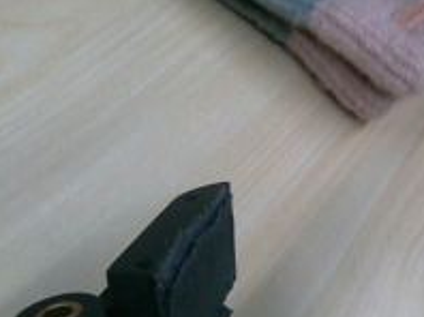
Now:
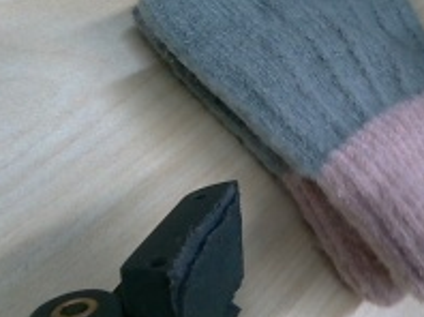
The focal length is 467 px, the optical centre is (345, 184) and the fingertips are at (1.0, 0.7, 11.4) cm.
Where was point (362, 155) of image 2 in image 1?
[338, 2]
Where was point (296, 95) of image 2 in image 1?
out of view
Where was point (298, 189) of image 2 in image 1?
[300, 46]
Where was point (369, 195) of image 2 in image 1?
[345, 24]
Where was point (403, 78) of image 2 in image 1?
out of view
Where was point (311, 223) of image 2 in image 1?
[314, 70]
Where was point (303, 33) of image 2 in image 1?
out of view
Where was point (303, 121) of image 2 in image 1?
out of view
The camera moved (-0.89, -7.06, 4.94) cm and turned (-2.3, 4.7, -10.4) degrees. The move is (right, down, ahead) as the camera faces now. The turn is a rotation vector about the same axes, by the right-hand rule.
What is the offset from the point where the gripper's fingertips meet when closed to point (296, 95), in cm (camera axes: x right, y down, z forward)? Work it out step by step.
Same point in image 1: out of view, so can't triangulate
Estimated depth ≈ 14.6 cm
Right of the camera = (x - centre x) · depth / focal length = (296 - 345) · 14.6 / 467 = -1.5 cm
Down from the camera = (y - centre y) · depth / focal length = (95 - 184) · 14.6 / 467 = -2.8 cm
Offset = (right, down, depth) - fingertips = (-1.5, -2.8, 14.6) - (1.0, 0.7, 11.4) = (-2.5, -3.5, 3.2) cm
Would closing now pinch that exact spot? no
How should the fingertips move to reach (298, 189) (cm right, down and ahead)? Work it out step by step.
Same point in image 1: (300, 46)
Lens distortion: small
With the camera's turn undone = (300, 46) rotated by (2.3, -4.7, 10.4) degrees = (288, 15)
Shift in y = 15 - 189 = -174 px
Pixels from centre = 15 - 184 = -169 px
Depth = (focal length · move down - pixels from centre · move ahead) / shift = (467 · (-7.06) - (-169) · 4.94) / (-174) = (-3297.02 - (-834.86)) / (-174) = -2462.16 / (-174) = 14.2 cm
Right of the camera = (x - centre x) · depth / focal length = (298 - 345) · 14.2 / 467 = -1.4 cm
Down from the camera = (y - centre y) · depth / focal length = (189 - 184) · 14.2 / 467 = 0.2 cm
Offset = (right, down, depth) - fingertips = (-1.4, 0.2, 14.2) - (1.0, 0.7, 11.4) = (-2.4, -0.5, 2.8) cm
Would closing now pinch that exact spot? no
